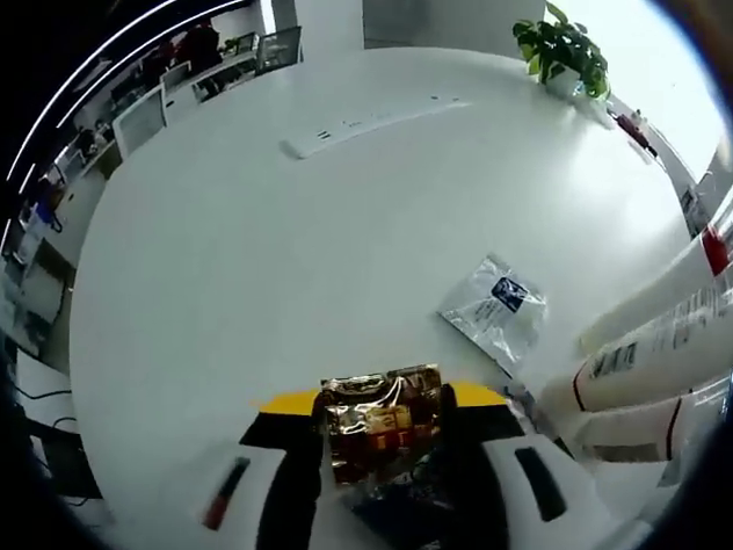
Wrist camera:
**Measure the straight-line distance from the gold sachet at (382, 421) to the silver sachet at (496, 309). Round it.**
9 centimetres

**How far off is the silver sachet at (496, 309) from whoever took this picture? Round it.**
14 centimetres

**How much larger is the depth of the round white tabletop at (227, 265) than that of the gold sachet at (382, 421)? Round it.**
6 centimetres

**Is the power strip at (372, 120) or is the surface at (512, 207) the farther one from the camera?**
the power strip at (372, 120)

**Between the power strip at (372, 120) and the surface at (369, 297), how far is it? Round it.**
23 centimetres

